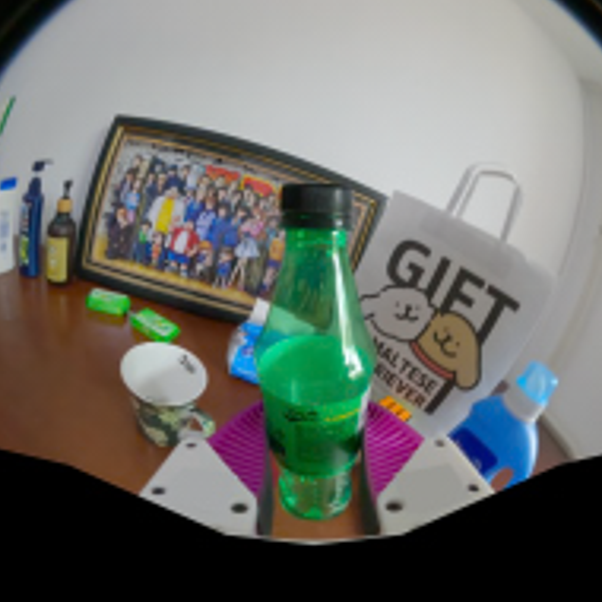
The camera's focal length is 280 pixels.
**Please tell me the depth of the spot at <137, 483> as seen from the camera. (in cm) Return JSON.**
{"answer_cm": 19.7}

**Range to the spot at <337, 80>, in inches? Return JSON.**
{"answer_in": 18.7}

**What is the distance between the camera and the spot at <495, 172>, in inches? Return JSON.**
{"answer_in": 12.7}

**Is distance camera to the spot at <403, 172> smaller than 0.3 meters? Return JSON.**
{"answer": false}

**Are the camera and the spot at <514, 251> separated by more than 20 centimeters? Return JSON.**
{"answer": true}

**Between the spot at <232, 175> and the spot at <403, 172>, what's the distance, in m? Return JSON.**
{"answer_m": 0.411}

